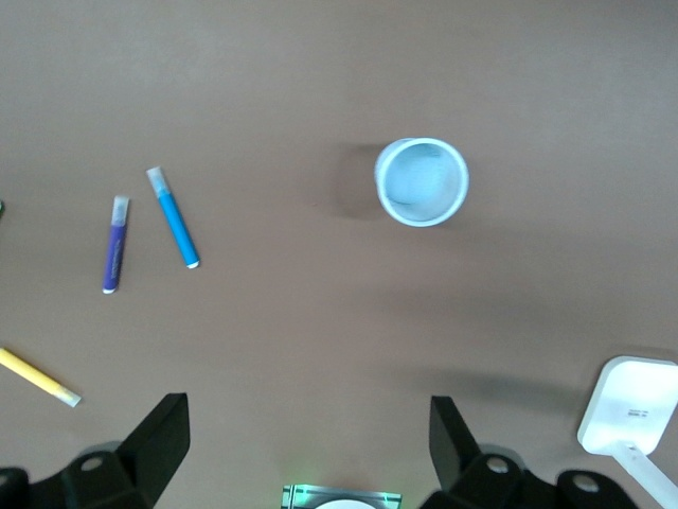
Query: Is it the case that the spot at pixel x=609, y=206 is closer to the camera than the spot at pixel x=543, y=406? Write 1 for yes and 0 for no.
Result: 1
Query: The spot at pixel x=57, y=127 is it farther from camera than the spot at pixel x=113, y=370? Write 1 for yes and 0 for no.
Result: 0
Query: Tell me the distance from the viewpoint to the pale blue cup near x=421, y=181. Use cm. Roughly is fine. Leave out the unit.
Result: 51
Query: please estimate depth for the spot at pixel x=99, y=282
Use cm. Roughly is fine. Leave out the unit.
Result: 55
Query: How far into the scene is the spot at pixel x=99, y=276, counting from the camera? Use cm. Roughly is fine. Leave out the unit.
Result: 55
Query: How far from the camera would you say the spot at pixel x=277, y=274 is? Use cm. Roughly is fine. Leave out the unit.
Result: 55
